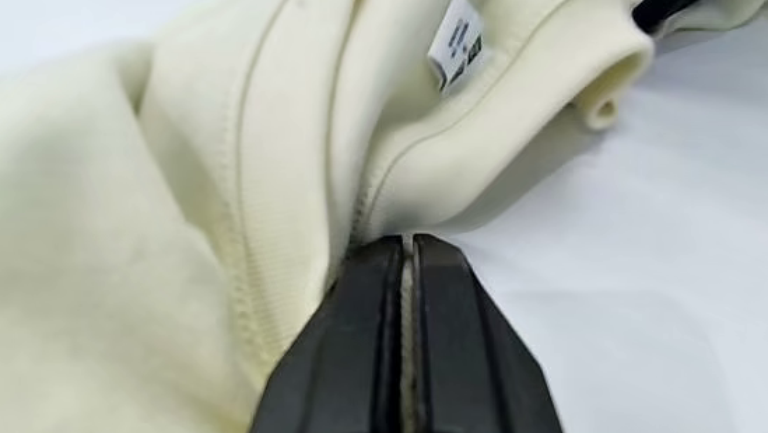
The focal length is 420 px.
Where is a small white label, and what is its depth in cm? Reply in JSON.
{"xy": [456, 49], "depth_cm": 9.8}
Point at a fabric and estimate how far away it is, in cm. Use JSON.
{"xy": [148, 285], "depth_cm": 7.6}
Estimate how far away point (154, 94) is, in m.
0.088
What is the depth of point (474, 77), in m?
0.102
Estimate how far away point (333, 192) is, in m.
0.079
